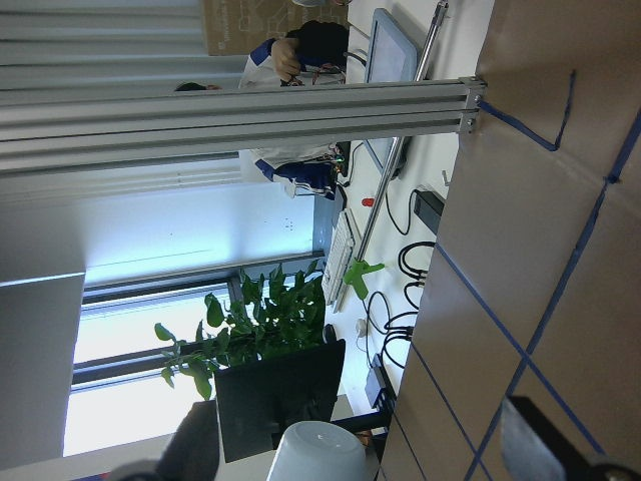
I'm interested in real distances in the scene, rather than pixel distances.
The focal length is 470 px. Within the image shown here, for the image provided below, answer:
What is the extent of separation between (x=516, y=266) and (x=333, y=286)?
1.00 metres

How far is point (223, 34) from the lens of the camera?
8.876 ft

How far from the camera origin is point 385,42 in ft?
3.01

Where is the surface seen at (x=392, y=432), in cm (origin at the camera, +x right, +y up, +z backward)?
(16.0, -44.1, -107.1)

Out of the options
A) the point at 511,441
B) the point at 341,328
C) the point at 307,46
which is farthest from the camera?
the point at 341,328

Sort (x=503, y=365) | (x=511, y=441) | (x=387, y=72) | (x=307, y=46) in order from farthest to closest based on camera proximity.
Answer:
(x=307, y=46)
(x=387, y=72)
(x=503, y=365)
(x=511, y=441)

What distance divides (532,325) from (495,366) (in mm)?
112

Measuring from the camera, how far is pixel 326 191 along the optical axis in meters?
1.77

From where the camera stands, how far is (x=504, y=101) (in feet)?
1.80

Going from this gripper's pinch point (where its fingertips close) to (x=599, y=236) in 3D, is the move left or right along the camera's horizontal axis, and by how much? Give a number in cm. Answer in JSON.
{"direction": "right", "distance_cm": 25.7}

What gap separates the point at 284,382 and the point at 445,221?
0.62 m

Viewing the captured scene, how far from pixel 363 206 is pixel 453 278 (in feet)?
1.84

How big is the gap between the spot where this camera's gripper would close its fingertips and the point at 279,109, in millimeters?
415

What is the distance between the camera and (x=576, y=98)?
1.484 feet

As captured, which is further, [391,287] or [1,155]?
[391,287]

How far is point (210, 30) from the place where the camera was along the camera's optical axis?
2680 mm

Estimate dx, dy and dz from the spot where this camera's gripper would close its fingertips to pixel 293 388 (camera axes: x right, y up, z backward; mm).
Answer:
(-83, -311, -1002)

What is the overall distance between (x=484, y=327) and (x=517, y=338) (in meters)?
0.07

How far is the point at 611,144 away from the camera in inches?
16.68

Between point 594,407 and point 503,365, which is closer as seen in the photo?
point 594,407

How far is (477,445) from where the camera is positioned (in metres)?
0.72

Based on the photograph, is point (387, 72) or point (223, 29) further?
point (223, 29)

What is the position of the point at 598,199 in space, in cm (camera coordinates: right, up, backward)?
(26.3, 3.9, -44.3)

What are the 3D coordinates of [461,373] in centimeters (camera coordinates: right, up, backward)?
(21.9, -21.0, -73.8)

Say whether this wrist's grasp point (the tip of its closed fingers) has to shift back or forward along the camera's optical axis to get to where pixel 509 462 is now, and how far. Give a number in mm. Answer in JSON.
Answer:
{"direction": "back", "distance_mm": 20}

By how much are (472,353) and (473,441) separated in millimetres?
151

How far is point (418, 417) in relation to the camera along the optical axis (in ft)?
3.03
